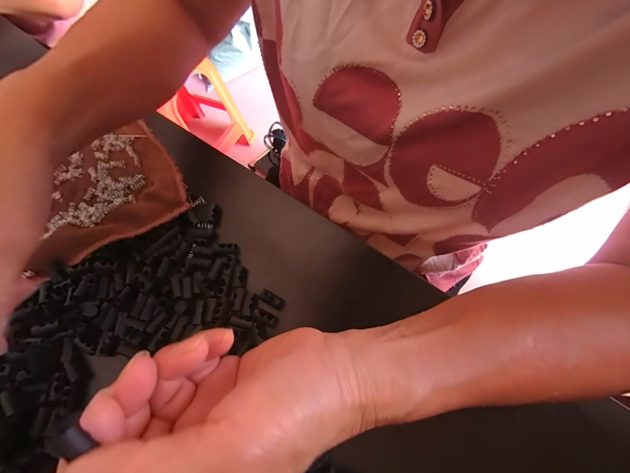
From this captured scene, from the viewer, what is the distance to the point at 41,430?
0.611 feet

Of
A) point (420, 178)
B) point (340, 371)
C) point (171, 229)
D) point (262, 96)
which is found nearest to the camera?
point (340, 371)

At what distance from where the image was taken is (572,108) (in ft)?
0.472

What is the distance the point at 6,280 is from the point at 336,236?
36.3 centimetres

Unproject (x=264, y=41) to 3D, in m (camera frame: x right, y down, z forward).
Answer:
(-0.049, -0.188, 0.258)

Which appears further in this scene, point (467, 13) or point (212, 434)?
point (467, 13)

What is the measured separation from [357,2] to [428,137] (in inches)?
3.89

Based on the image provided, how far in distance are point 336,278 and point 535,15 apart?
13.66 inches

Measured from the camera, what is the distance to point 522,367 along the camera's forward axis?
137 mm

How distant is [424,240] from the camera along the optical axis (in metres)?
0.288

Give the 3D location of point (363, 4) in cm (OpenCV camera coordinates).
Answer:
(3.1, -15.0, 17.2)

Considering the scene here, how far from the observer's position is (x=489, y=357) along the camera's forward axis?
14.1 centimetres

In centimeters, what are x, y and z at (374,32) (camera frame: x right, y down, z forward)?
(4.0, -13.5, 17.8)

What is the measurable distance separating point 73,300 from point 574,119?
1.199 ft

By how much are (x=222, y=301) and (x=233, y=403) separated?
119 mm

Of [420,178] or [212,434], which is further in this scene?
[420,178]

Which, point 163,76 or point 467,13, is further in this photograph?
point 163,76

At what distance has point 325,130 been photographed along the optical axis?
0.246 metres

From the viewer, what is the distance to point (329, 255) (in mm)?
436

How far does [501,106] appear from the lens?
157 mm

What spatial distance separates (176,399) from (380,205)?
235mm

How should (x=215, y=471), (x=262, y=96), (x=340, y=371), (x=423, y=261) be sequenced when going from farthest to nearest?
(x=262, y=96)
(x=423, y=261)
(x=340, y=371)
(x=215, y=471)

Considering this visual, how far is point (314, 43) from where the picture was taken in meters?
0.197
